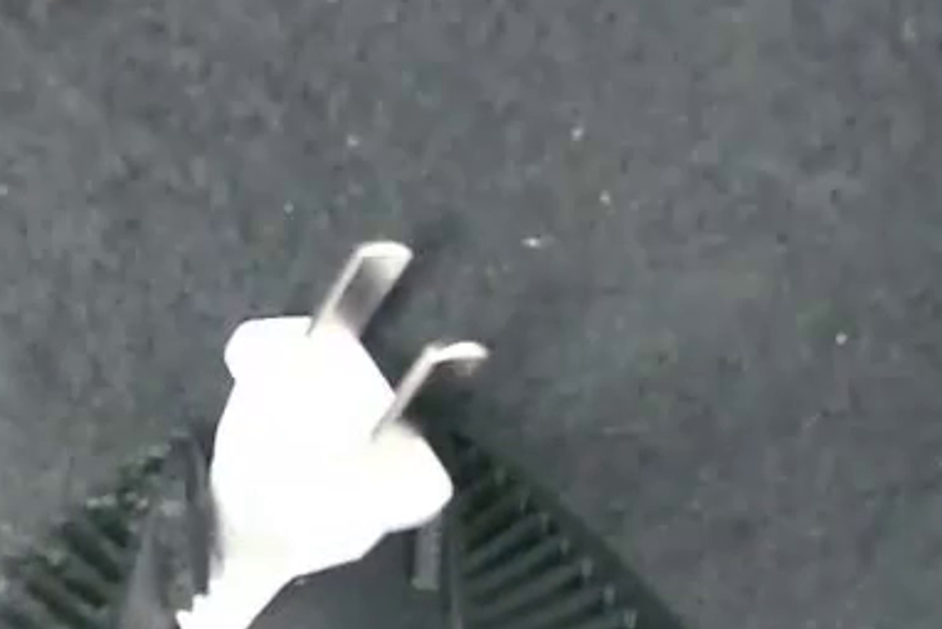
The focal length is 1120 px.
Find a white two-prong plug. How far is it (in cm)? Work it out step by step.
Location: (287, 425)
Endpoints: (228, 345), (366, 552)
Span in pixels = sqrt((366 - 228)^2 + (552 - 345)^2) = 249 px
Actual span: about 2.6 cm
Distance = focal length * actual span / span in pixels = 1120 * 2.6 / 249 = 11.7 cm
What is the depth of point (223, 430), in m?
0.118
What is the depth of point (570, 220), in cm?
11.2
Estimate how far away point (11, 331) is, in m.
0.115
